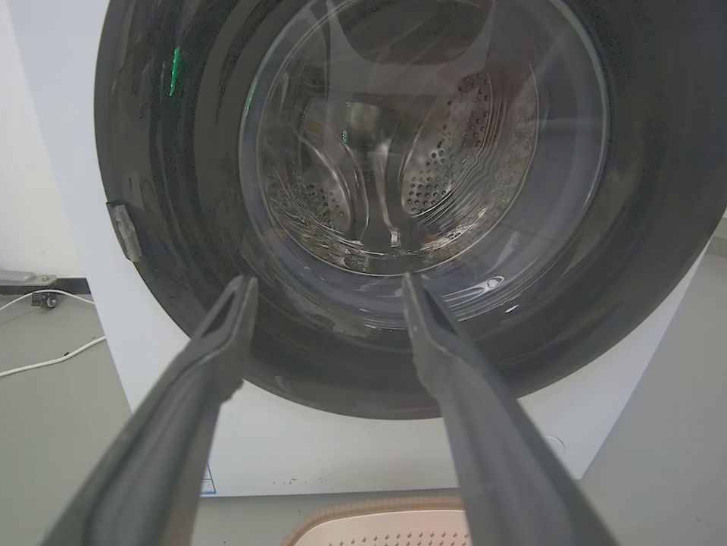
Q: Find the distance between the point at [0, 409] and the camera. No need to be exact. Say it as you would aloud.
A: Six hundred forty-three millimetres
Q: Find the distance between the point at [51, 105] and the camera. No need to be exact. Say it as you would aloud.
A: Two hundred fifty-one millimetres
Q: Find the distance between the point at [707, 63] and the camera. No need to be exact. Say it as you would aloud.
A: Two hundred fifty-eight millimetres
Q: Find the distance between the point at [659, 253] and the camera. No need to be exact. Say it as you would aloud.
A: Three hundred thirty-two millimetres
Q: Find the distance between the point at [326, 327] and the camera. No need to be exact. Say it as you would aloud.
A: Three hundred sixty-five millimetres
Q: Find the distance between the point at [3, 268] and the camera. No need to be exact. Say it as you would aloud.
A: Nine hundred twenty-three millimetres
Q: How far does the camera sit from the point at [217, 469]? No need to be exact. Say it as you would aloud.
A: Four hundred seventy-six millimetres
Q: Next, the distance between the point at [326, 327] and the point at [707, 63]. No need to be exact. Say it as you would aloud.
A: Three hundred fifty-eight millimetres
